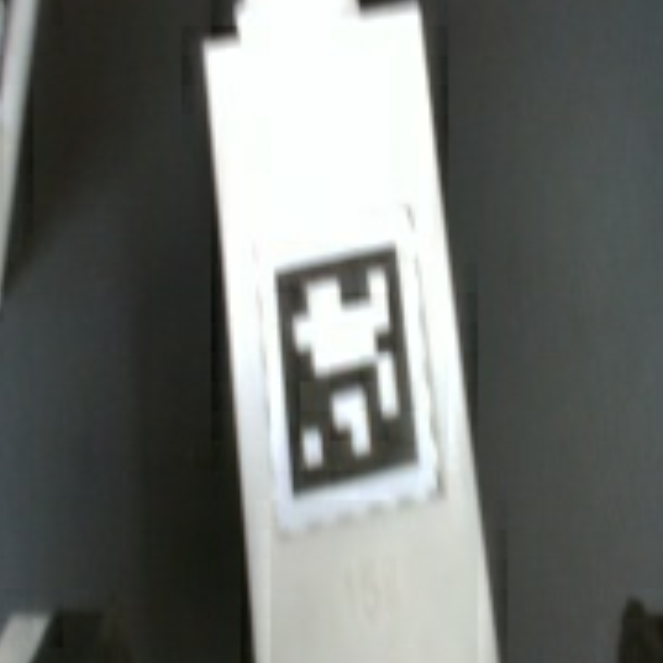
Which has the larger depth value, the surface at (105, 501) or the surface at (327, 150)? Answer: The surface at (105, 501).
What distance separates the surface at (12, 387) from the camera? Round it. Don't use digits. Answer: Twelve centimetres.
Give me the depth of the surface at (579, 264). Round it. Don't use digits. Answer: Thirteen centimetres.
What's the z-distance of the surface at (94, 579) from the camera? Round it. Don't use digits. Answer: Eleven centimetres.
If you measured straight from the surface at (105, 501) to the surface at (12, 387) with a ruler, what would you get? Round it. Don't use digits. Answer: Two centimetres.
